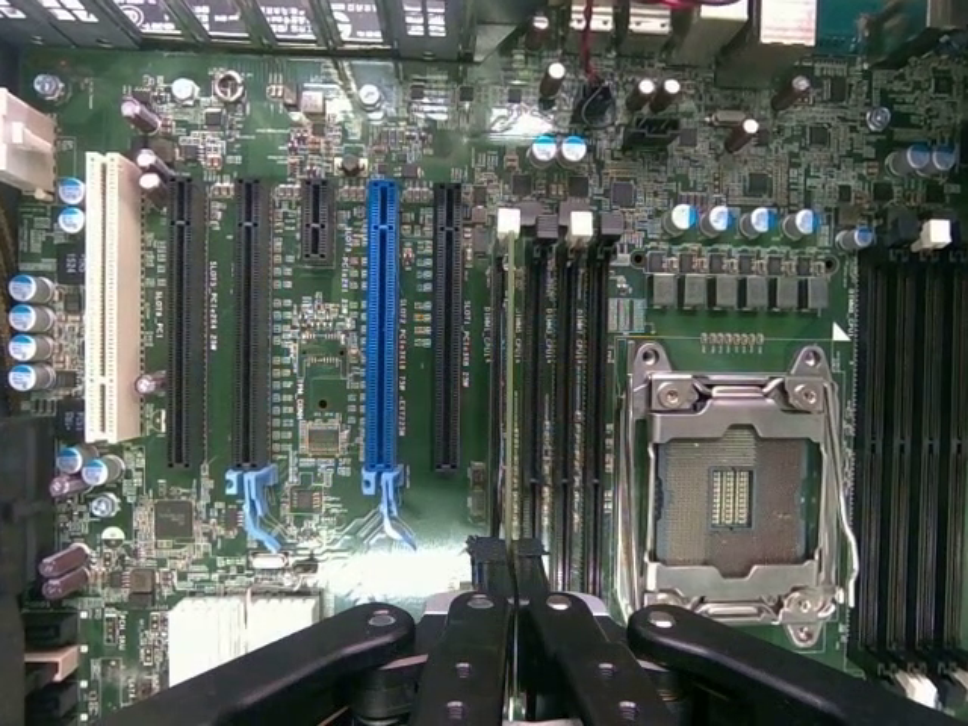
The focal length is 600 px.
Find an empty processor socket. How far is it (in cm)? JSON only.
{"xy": [735, 492], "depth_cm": 19.8}
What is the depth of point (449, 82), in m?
0.193
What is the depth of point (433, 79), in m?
0.193
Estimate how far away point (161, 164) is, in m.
0.181
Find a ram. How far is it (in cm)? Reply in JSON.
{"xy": [511, 377], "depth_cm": 19.1}
